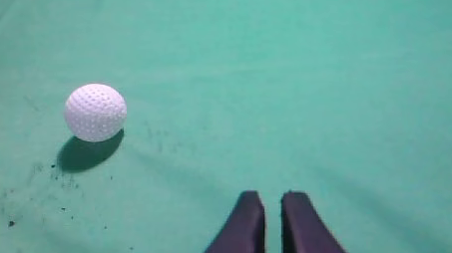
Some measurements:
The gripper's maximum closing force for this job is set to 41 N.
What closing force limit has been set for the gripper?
The gripper's closing force is limited to 41 N.
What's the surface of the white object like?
Covered in small dimples.
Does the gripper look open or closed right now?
It looks nearly closed, with just a narrow gap between the two dark fingers.
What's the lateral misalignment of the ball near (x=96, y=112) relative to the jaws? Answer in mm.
109 mm left
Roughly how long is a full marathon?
A marathon is about 42.2 kilometres long.
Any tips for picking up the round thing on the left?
Grip both sides; it may roll.
